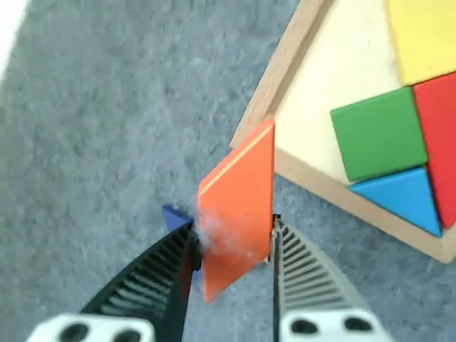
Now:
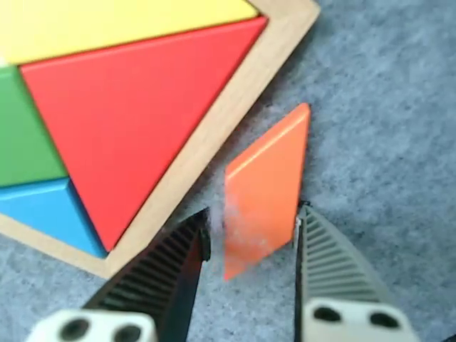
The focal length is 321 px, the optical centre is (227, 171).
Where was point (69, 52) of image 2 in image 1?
[450, 72]
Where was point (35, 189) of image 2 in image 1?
[399, 177]
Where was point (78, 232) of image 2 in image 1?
[426, 212]
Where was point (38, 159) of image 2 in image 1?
[410, 151]
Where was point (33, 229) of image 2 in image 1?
[384, 213]
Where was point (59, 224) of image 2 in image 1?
[411, 206]
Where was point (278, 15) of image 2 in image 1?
out of view
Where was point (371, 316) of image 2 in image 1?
on the gripper
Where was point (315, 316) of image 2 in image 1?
on the gripper
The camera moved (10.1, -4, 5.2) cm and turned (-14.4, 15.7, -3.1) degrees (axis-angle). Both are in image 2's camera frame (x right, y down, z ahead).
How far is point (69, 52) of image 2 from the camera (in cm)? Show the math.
Match in image 1: (450, 72)
Lens distortion: small
Without the rotation = (450, 72) rotated by (14.4, -15.7, 3.1) degrees = (360, 6)
Disparity in x = 360 - 69 = 291 px
Pixels from centre = 360 - 227 = 133 px
Depth = (focal length × move right - pixels from centre × move ahead) / disparity = (321 × 10.1 - 133 × 5.2) / 291 = (3242.1 - 691.6) / 291 = 2550.5 / 291 = 8.8 cm
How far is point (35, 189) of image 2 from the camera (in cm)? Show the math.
Match in image 1: (399, 177)
Lens distortion: small
Without the rotation = (399, 177) rotated by (14.4, -15.7, 3.1) degrees = (302, 104)
Disparity in x = 302 - 35 = 267 px
Pixels from centre = 302 - 227 = 75 px
Depth = (focal length × move right - pixels from centre × move ahead) / disparity = (321 × 10.1 - 75 × 5.2) / 267 = (3242.1 - 390) / 267 = 2852.1 / 267 = 10.7 cm
